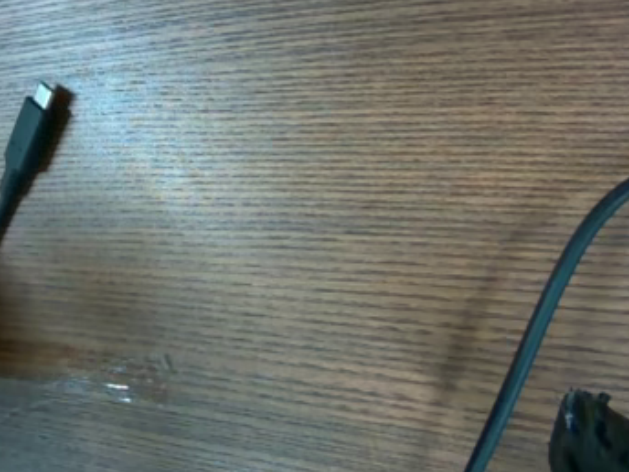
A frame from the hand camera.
[request] depth from camera for the spot at pixel (x=273, y=288)
Use m. No need to be exact.
[reply] approx. 0.17 m
[request] How far from the camera would you say the spot at pixel (x=218, y=10) is in m? No need to be exact.
[reply] approx. 0.17 m
[request] i need the depth for the spot at pixel (x=523, y=169)
Use m. No need to be exact.
[reply] approx. 0.15 m
[request] Let me know the depth of the spot at pixel (x=287, y=436). Use m. No need to be exact.
[reply] approx. 0.18 m
[request] Distance from camera to the spot at pixel (x=496, y=253): does it exceed 0.09 m? Write 1 for yes and 0 for no.
[reply] 1
[request] Let me know the depth of the spot at pixel (x=536, y=278). Use m. No need to be exact.
[reply] approx. 0.15 m
